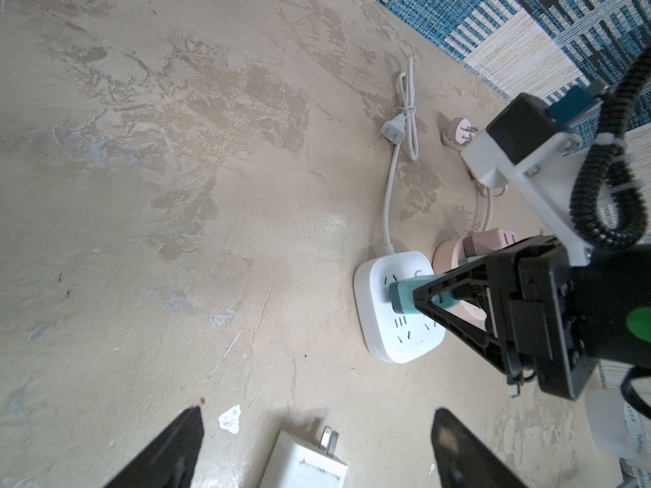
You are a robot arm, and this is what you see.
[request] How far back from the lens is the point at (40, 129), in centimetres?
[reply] 17.9 centimetres
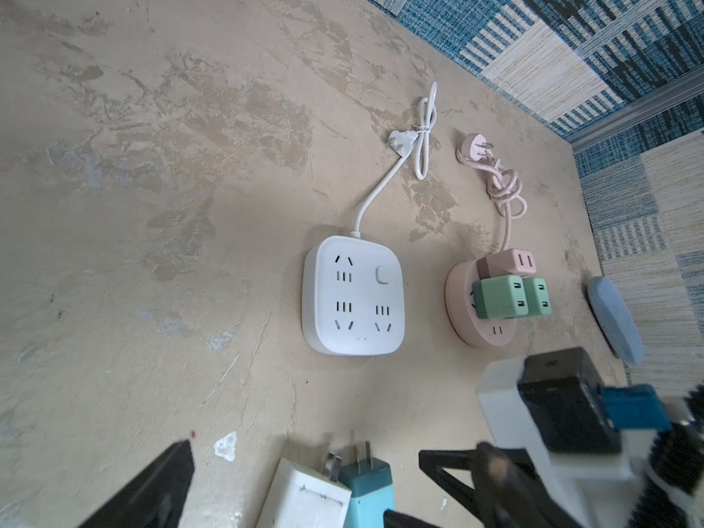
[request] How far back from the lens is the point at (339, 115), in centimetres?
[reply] 34.5 centimetres
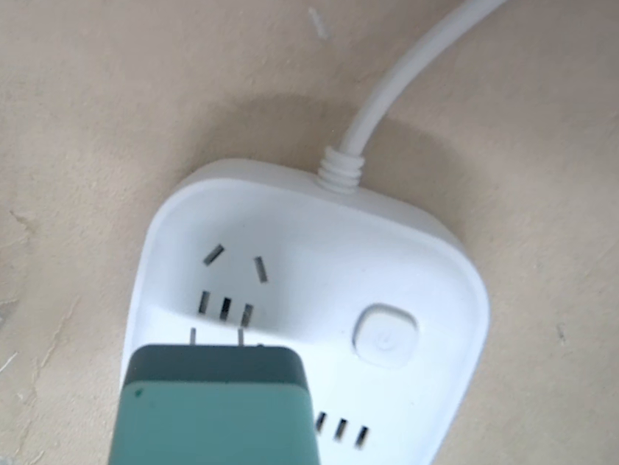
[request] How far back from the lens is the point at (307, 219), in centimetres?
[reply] 13.3 centimetres
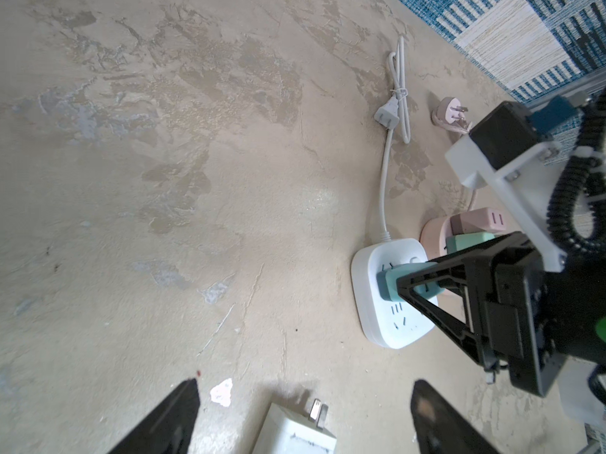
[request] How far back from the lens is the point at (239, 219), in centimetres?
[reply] 22.4 centimetres
